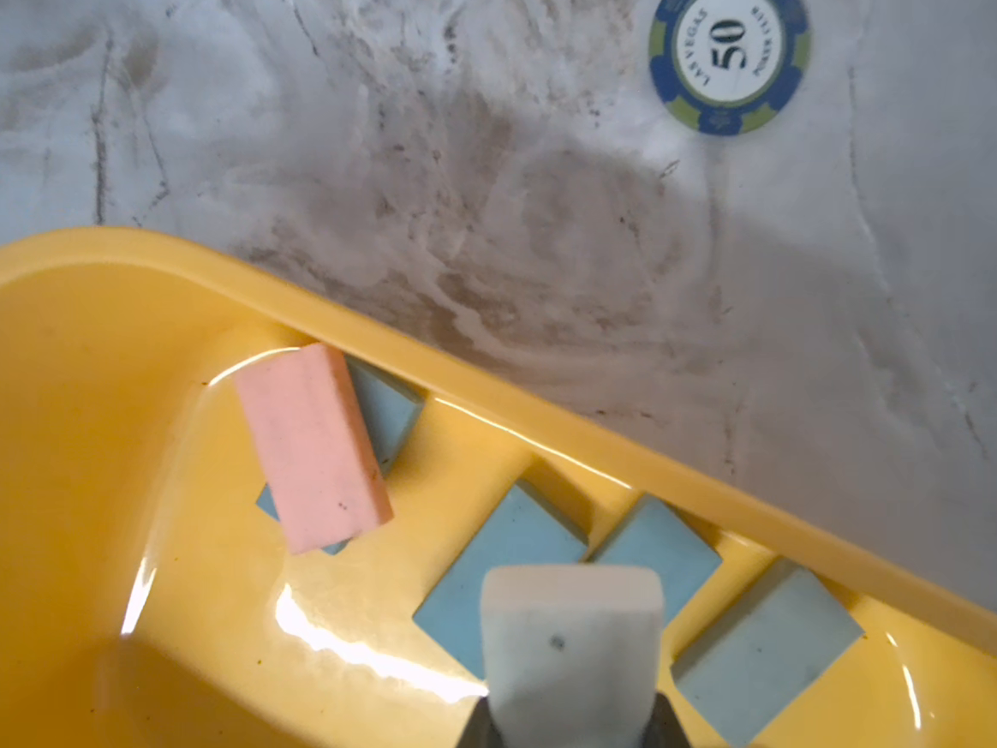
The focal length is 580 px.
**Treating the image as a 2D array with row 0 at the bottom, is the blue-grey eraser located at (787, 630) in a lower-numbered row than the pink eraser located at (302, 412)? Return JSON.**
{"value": "yes"}

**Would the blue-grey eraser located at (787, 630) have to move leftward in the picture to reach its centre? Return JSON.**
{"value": "yes"}

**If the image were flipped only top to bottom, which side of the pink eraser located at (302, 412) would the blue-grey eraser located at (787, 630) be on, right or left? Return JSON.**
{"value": "right"}

